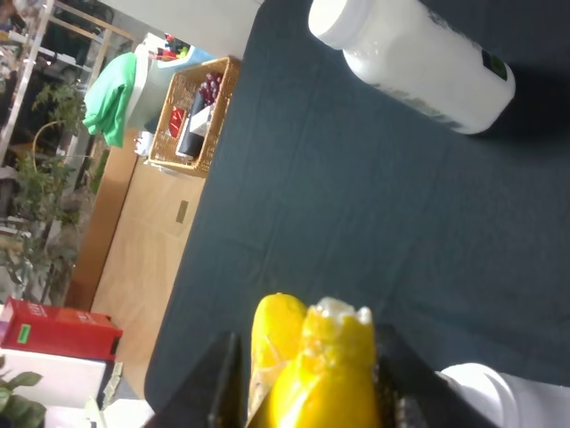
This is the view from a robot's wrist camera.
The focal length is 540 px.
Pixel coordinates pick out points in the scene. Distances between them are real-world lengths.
**Question:** Kindly provide the distance between pixel (72, 340) and pixel (32, 38).
**Answer:** 1.99 m

**Question:** the depth at pixel (38, 333)?
**Answer:** 2.43 m

**Question:** How much distance separates the camera from pixel (72, 340)?
**Answer:** 2.50 m

